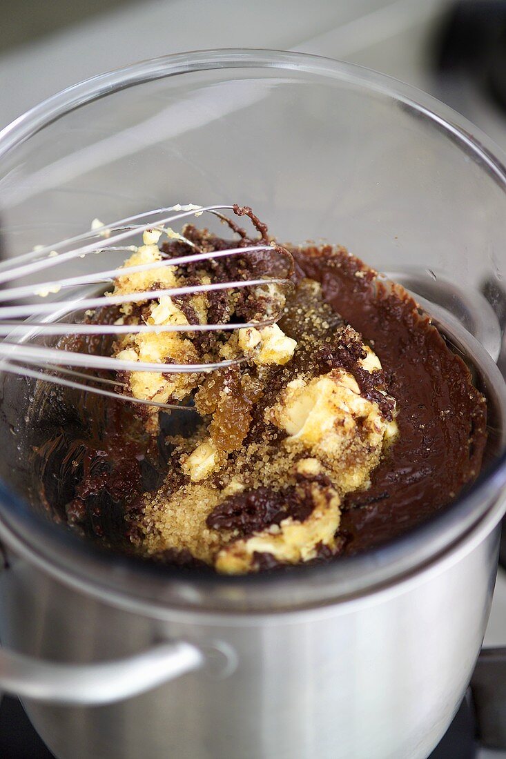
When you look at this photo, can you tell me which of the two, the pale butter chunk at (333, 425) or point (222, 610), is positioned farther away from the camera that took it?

I think the pale butter chunk at (333, 425).

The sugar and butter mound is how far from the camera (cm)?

I'd estimate 38.5 centimetres.

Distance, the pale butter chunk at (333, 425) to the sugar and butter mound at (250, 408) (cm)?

About 3.7 centimetres apart.

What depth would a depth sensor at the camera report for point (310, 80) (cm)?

Depth: 42.5 centimetres.

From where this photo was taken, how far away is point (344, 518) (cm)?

34.9 centimetres from the camera.

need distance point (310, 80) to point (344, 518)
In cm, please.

Just about 18.2 centimetres.

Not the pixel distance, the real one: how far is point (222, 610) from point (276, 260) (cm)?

Close to 17.5 centimetres.

